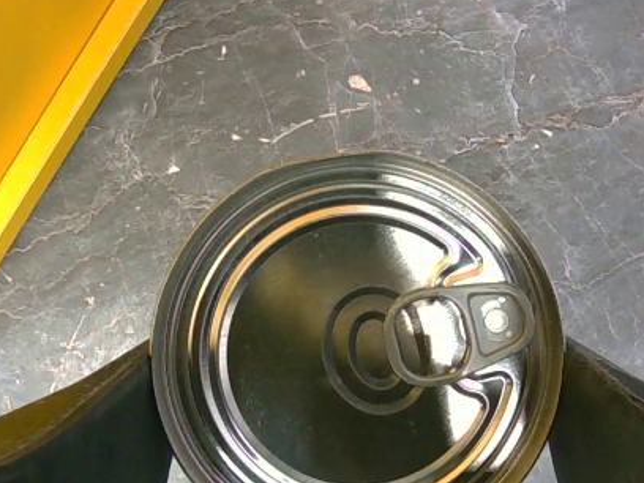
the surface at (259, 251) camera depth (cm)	12.6
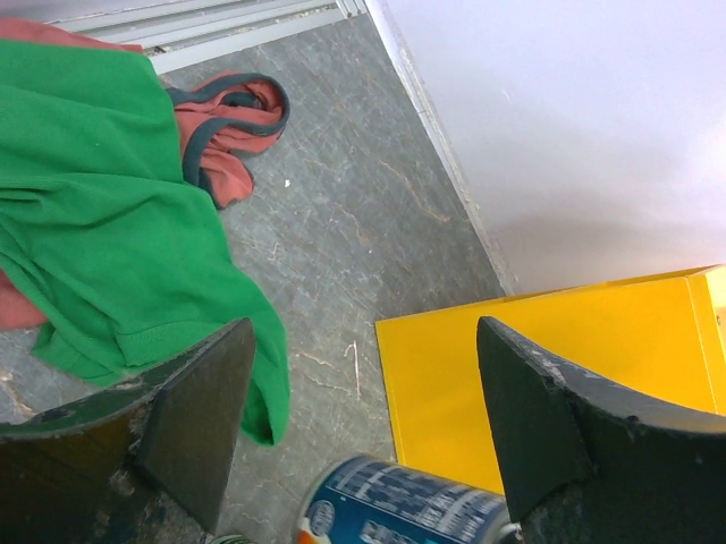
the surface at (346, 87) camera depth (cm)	61.4
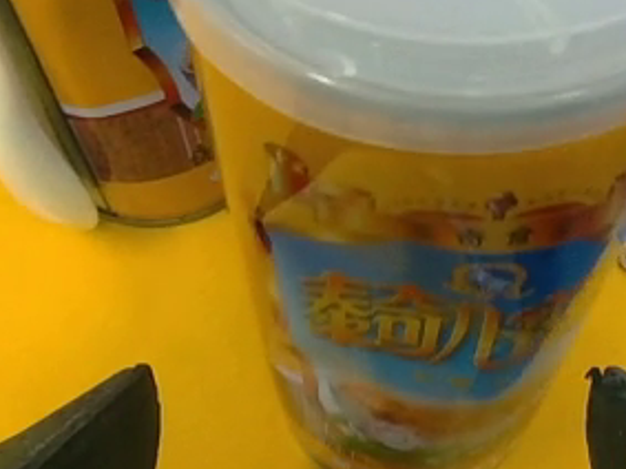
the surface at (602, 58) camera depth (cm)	7.9
